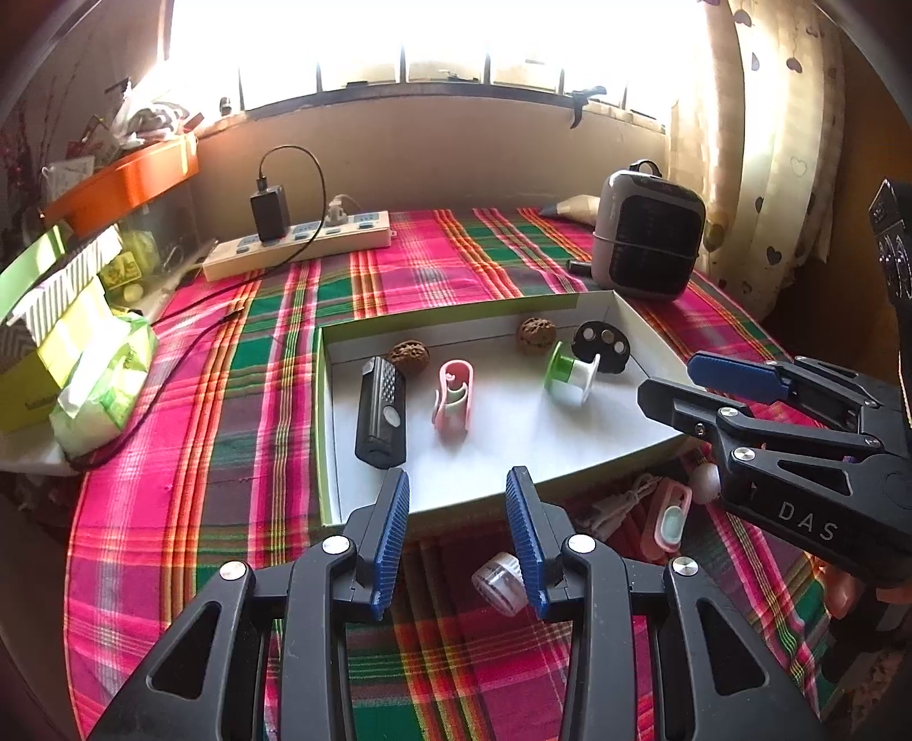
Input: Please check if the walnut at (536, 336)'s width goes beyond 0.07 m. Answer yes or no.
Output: No.
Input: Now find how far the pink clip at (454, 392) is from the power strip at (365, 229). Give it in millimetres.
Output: 277 mm.
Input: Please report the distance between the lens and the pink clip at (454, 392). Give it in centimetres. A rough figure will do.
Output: 21 cm.
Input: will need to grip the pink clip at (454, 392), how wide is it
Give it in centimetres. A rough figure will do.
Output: 2 cm.
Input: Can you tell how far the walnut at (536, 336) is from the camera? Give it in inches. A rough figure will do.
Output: 10 in.
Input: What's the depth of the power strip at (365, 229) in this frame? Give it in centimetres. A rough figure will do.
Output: 38 cm.
